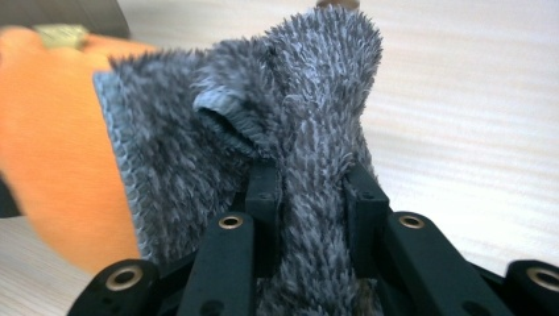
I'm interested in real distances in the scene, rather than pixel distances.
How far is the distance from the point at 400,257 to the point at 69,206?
0.438 feet

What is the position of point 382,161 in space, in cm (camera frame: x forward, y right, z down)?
(20.3, 7.4, 0.2)

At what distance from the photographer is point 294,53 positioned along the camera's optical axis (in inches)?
3.72

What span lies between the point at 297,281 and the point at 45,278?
18.7 centimetres

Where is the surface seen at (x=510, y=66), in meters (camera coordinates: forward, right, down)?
(0.245, 0.201, -0.080)

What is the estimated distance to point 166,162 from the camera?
0.091 metres

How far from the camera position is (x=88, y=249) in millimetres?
112

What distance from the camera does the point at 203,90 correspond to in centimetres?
8.9

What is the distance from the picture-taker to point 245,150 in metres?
0.095

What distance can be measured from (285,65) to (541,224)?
18.3 cm

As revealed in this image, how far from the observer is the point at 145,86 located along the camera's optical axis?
89 millimetres

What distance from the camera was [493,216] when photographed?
0.172m

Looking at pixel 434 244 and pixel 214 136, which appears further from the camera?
pixel 214 136

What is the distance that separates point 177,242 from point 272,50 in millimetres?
72

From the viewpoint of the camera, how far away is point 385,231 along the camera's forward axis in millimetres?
71

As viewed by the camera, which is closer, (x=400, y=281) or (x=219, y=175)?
(x=400, y=281)

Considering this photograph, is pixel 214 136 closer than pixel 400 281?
No

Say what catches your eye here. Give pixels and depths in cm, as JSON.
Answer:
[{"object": "orange plush", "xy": [52, 144], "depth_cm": 11.3}, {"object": "grey cloth", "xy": [310, 152], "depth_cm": 8.3}]
